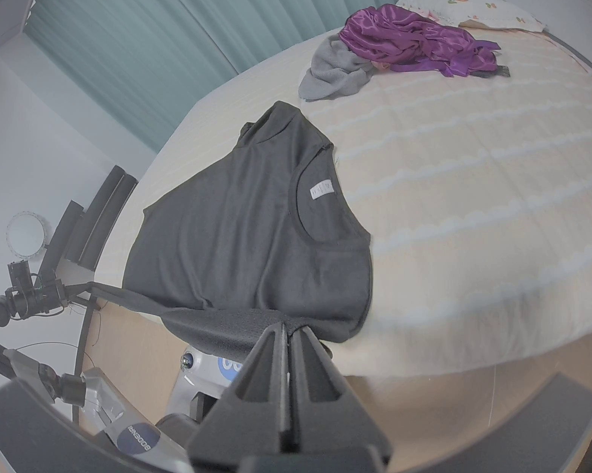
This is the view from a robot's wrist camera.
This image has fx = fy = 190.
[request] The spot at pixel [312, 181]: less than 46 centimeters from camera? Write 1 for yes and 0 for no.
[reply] 1
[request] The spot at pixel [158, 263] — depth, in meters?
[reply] 0.368 meters.
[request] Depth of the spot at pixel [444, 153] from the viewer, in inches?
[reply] 8.1 inches.
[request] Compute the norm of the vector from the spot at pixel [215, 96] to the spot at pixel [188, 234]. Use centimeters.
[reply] 113.1 centimeters.
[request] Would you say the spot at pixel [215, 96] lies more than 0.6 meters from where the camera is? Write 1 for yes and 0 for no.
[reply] 1
